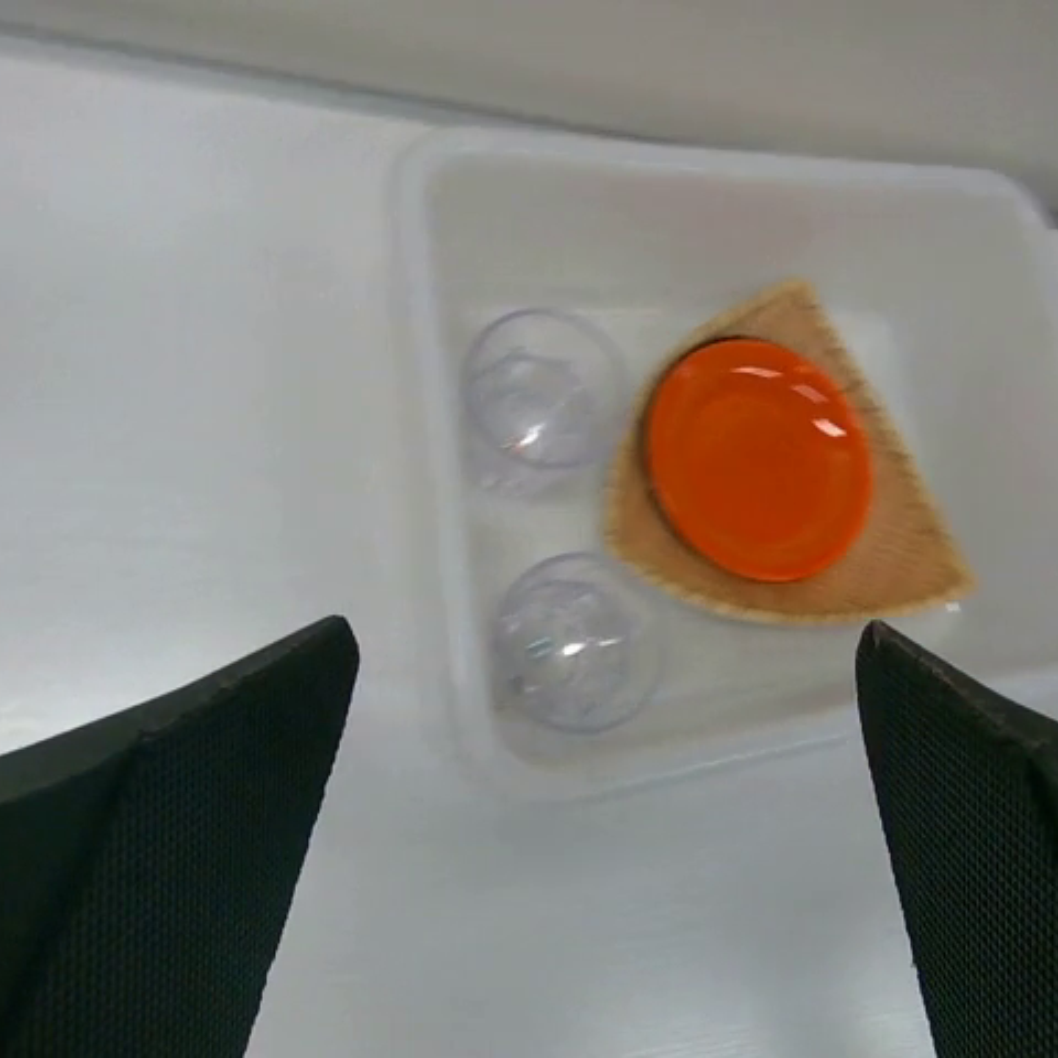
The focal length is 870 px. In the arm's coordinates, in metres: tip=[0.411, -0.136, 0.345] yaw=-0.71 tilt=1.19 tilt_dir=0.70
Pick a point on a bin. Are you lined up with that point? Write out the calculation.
Bin: at (724, 159)
Going straight down, the gripper lands at: (389, 733)
Offset right in the picture ≈ 0.138 m
Offset up in the picture ≈ 0.302 m
Picture right, in the arm's axes = (cos(yaw), sin(yaw)) = (cos(-0.71), sin(-0.71)) = (0.758, -0.652)
Picture up, in the arm's axes = (-sin(yaw), cos(yaw)) = (0.652, 0.758)
Move = offset right × picture right + offset up × picture up = 0.138 × (0.758, -0.652) + 0.302 × (0.652, 0.758) = (0.302, 0.139) m
New position = tip + move = (0.411, -0.136) + (0.302, 0.139) = (0.713, 0.003) m
Distance to move = √(0.302² + 0.139²) = 0.332 m
Lined up (within 0.02 m)? 0.332 ≥ 0.02, so no
